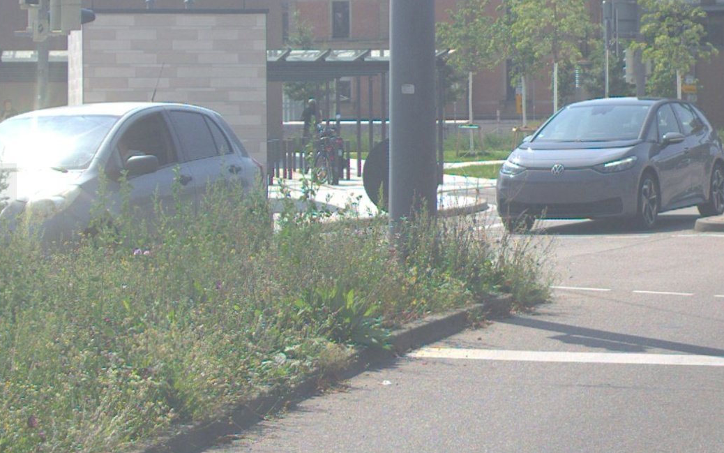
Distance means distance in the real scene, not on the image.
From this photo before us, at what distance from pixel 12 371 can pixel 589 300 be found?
30.9ft

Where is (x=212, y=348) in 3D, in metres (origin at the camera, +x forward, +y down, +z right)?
(11.16, 0.56, -0.69)

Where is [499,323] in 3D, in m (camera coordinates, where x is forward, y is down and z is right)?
(15.66, 0.63, 0.90)

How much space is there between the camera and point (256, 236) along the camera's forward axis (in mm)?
14537

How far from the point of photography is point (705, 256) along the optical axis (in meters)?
22.5

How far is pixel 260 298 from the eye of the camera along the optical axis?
40.5ft

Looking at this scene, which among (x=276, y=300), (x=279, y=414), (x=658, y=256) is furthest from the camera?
(x=658, y=256)

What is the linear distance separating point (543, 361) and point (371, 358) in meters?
1.45

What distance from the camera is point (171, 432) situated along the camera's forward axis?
9.80 m

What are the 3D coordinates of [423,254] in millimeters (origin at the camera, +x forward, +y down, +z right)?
(15571, 182, 395)

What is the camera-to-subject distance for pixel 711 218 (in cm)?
2901

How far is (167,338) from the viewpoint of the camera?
10.5 metres

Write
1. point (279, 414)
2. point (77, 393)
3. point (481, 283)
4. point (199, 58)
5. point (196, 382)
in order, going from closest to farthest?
point (77, 393)
point (196, 382)
point (279, 414)
point (481, 283)
point (199, 58)

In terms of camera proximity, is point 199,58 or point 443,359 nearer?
point 443,359

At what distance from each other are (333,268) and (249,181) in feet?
6.89

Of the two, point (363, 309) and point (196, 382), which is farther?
point (363, 309)

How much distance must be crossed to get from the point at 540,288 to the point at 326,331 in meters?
4.16

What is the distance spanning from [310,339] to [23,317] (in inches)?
108

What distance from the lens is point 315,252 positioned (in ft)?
45.9

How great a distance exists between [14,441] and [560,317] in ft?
26.5

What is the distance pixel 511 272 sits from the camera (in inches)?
674

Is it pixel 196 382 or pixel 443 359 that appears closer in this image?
pixel 196 382

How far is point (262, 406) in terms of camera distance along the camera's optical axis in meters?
10.9
